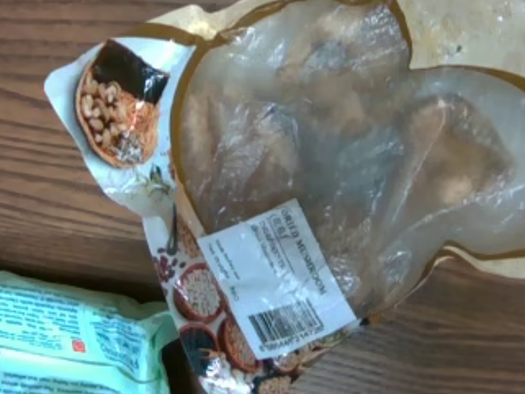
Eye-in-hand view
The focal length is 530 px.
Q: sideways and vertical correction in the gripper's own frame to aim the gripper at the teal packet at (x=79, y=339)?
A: left: 7.7 centimetres / down: 7.3 centimetres
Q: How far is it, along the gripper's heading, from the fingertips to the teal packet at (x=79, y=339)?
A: approximately 8.7 centimetres
